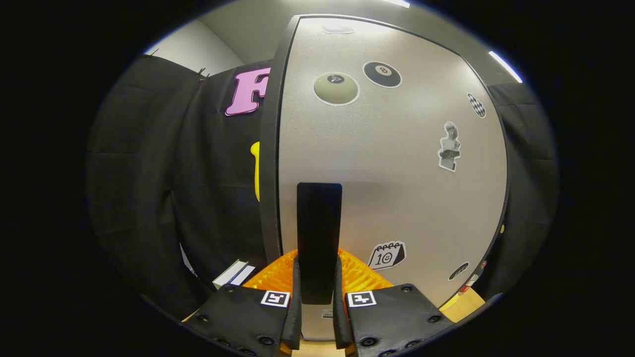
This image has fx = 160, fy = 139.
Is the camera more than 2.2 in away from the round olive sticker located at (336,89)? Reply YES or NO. YES
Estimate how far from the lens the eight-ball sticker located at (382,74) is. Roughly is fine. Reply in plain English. Judging by eye, the eight-ball sticker located at (382,74) is 5 in from the camera.
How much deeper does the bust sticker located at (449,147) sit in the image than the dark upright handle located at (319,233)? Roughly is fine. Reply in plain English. Along the optical axis, the bust sticker located at (449,147) is offset behind the dark upright handle located at (319,233) by 1 in.
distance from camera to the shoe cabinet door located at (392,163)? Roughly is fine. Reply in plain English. The shoe cabinet door located at (392,163) has a depth from the camera of 5 in.
